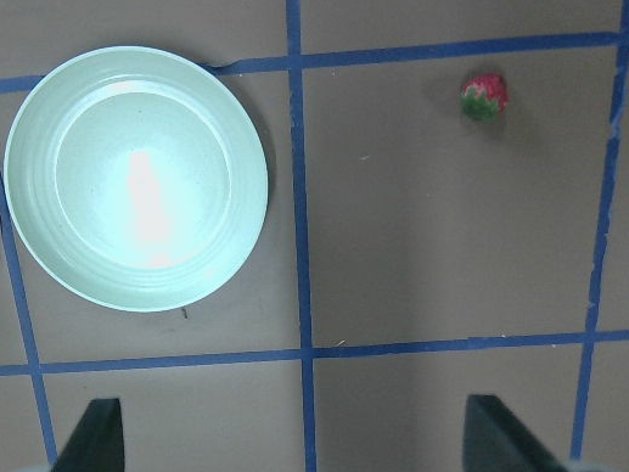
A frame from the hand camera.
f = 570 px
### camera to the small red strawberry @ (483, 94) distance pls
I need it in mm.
395 millimetres.

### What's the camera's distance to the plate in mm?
437 millimetres.

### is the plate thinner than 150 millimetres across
Nope.

